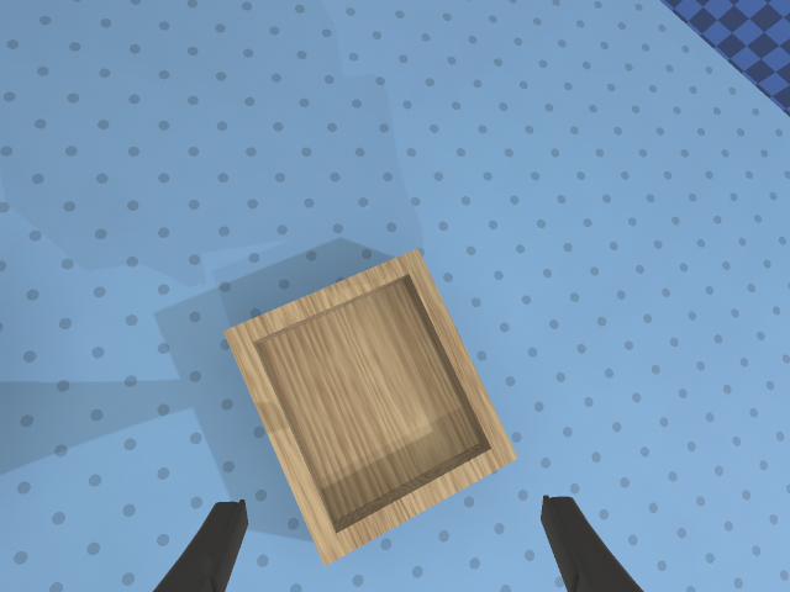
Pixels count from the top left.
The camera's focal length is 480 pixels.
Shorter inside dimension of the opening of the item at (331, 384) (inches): 2.6
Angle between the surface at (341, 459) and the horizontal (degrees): 0
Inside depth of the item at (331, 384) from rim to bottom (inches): 0.6
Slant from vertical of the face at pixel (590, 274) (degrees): 90
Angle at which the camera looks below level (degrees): 77
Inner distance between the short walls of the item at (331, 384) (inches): 3.0
